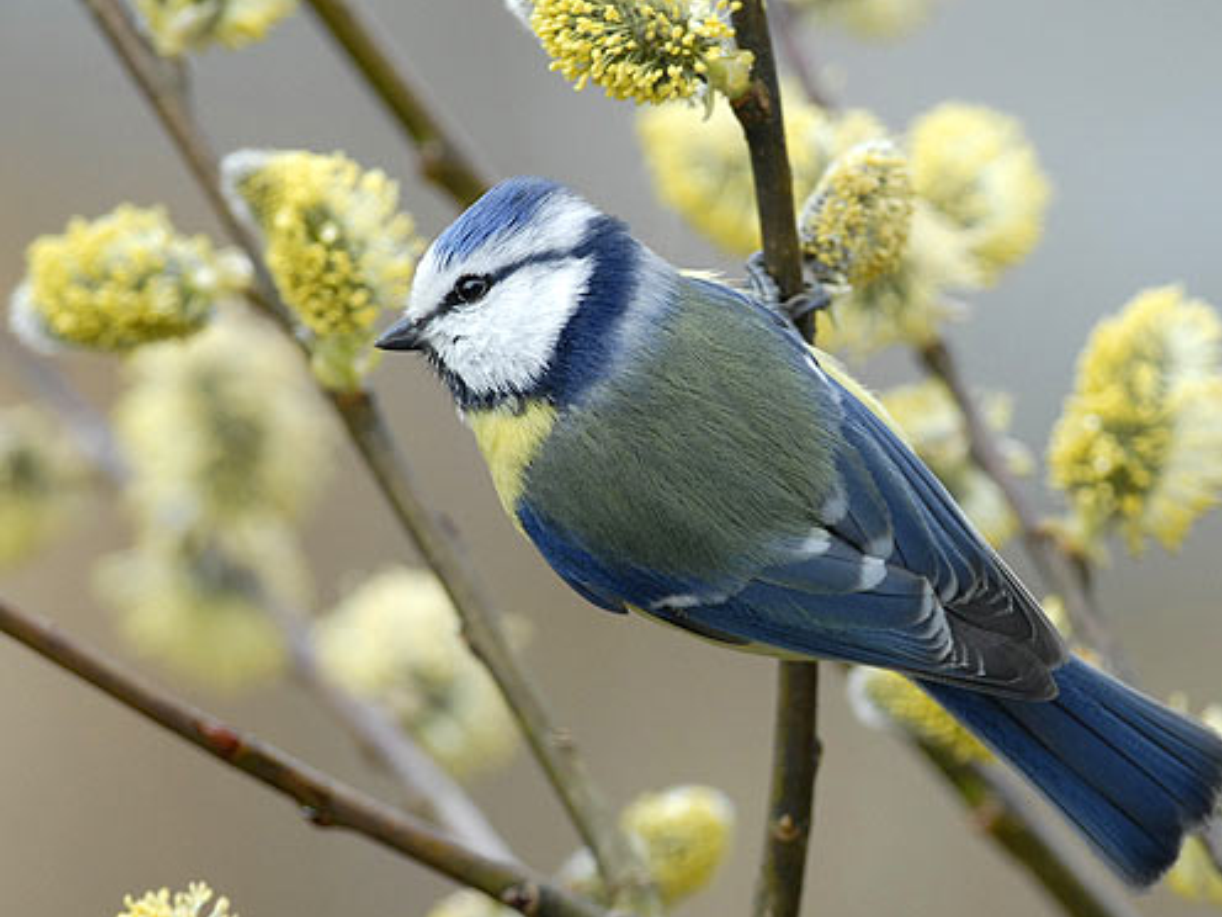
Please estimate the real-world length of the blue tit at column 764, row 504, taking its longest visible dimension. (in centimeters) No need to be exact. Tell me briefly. Around 10 cm long.
